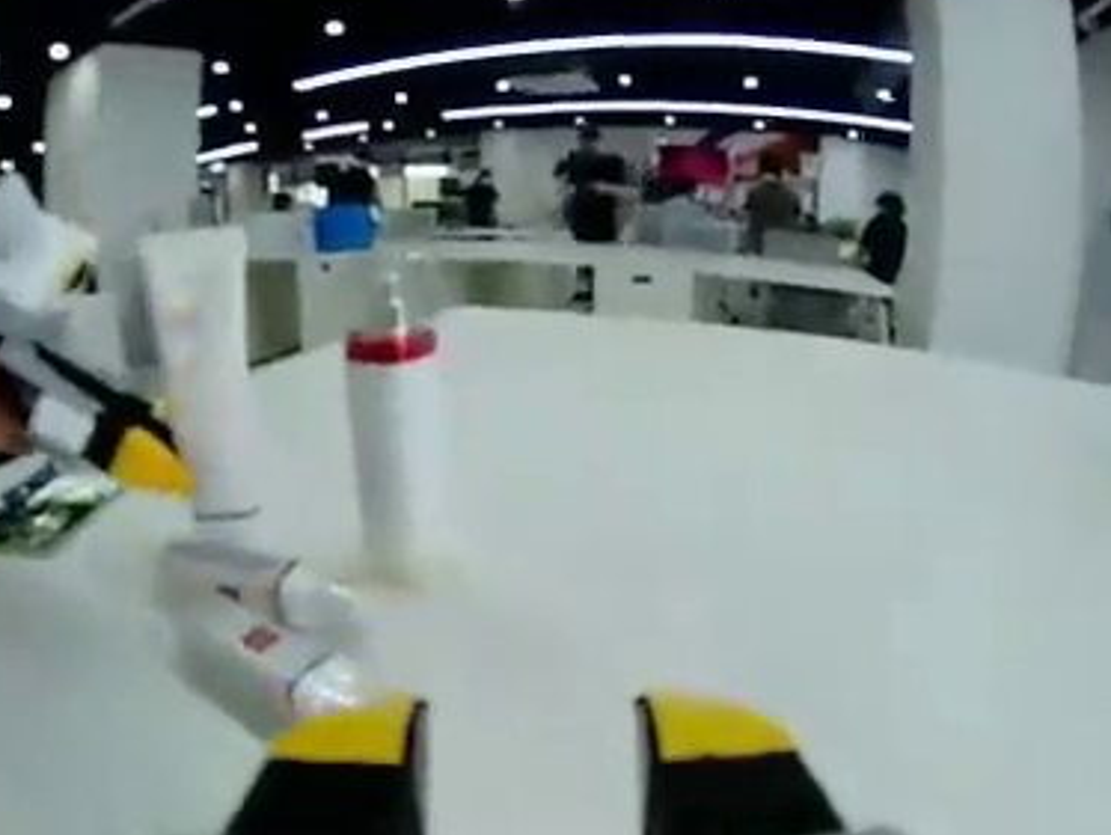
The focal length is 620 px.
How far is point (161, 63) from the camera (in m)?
3.629
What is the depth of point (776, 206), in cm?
375.3
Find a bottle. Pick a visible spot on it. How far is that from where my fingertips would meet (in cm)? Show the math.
Where the fingertips would meet: at (584, 680), depth ≈ 12.8 cm
Bottle: at (393, 369), depth ≈ 28.2 cm
Forward = object depth - fingertip depth = 28.2 - 12.8 = 15.4 cm
Right of the fingertips ≈ -7.5 cm
Down from the fingertips ≈ -8.1 cm
Distance = √(forward² + right² + down²) = √(15.4² + (-7.5)² + (-8.1)²) = 18.9 cm
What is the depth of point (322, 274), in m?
2.948
